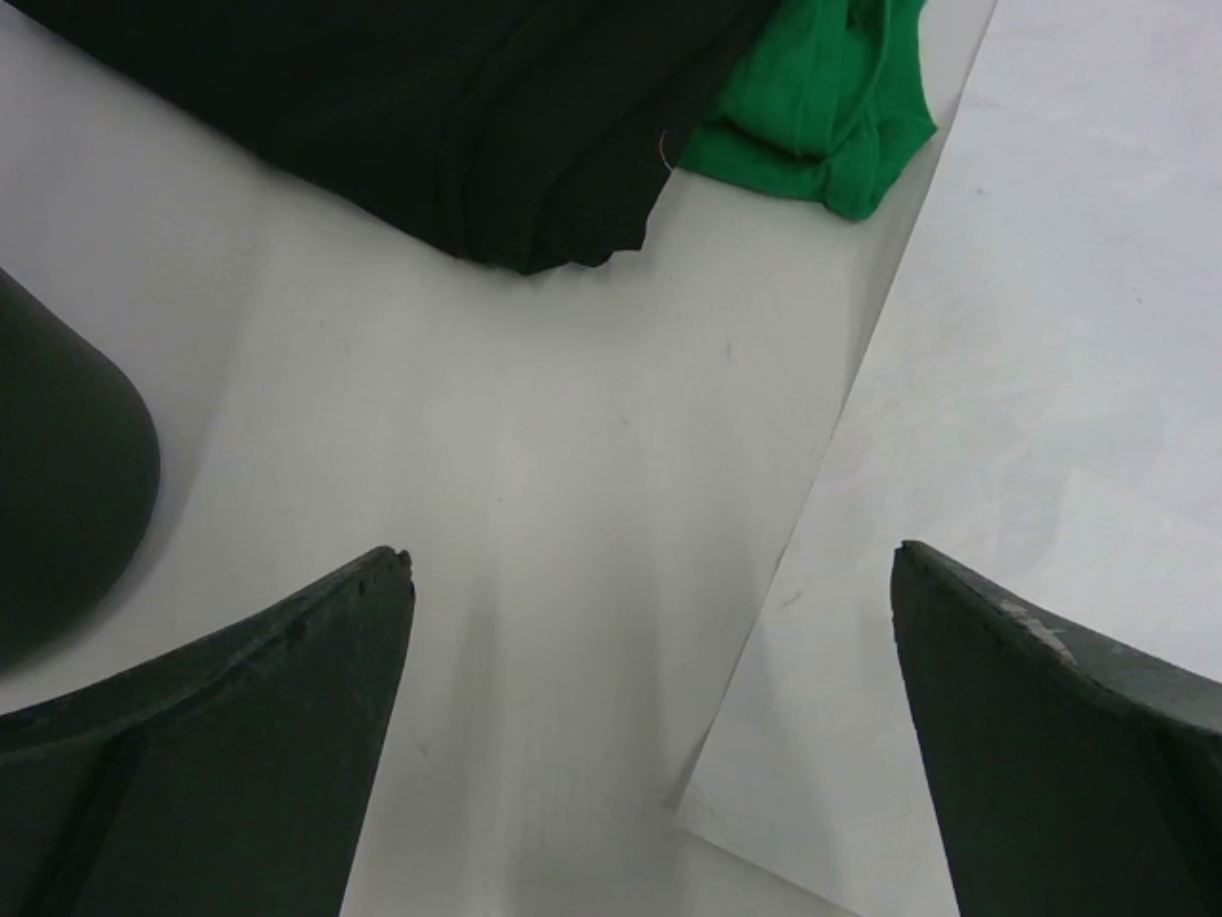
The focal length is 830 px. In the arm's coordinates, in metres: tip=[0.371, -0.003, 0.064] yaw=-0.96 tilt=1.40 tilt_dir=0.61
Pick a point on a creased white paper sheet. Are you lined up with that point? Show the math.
Creased white paper sheet: pixel (1150, 421)
Spot straight below the gripper: (649, 648)
Gap right in the picture ≈ 0.138 m
Gap up in the picture ≈ 0.062 m
Picture right, in the arm's axes = (cos(yaw), sin(yaw)) = (cos(-0.96), sin(-0.96)) = (0.574, -0.819)
Picture up, in the arm's axes = (-sin(yaw), cos(yaw)) = (0.819, 0.574)
Move = gap right × picture right + gap up × picture up = 0.138 × (0.574, -0.819) + 0.062 × (0.819, 0.574) = (0.130, -0.077) m
Goal = tip + move = (0.371, -0.003) + (0.130, -0.077) = (0.501, -0.080) m
Distance to move = √(0.130² + (-0.077)²) = 0.151 m
Lined up (within 0.02 m)? 0.151 ≥ 0.02, so no
